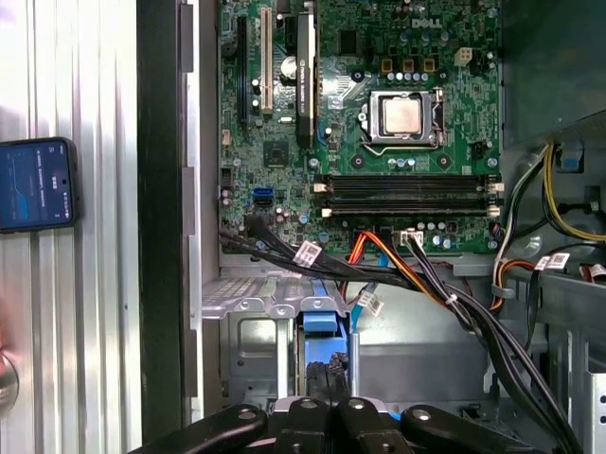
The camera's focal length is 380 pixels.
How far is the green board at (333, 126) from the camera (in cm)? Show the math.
True size ≈ 24.1 cm
Edges: (222, 126), (498, 126)
Size in pixels = 498 - 222 = 276 px
Distance from the camera = focal length × true size / size in pixels = 380 × 24.1 / 276 = 33.2 cm
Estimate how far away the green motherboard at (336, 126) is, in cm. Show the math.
True size ≈ 24.2 cm
Edges: (221, 126), (498, 126)
Size in pixels = 498 - 221 = 277 px
Distance from the camera = focal length × true size / size in pixels = 380 × 24.2 / 277 = 33.2 cm
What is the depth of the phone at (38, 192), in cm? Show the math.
True size ≈ 7.9 cm
Edges: (37, 139), (39, 229)
Size in pixels = √((39 - 37)² + (229 - 139)²) = 90 px
Distance from the camera = focal length × true size / size in pixels = 380 × 7.9 / 90 = 33.4 cm
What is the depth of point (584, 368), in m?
0.229
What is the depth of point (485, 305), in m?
0.339
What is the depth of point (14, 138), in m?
0.338
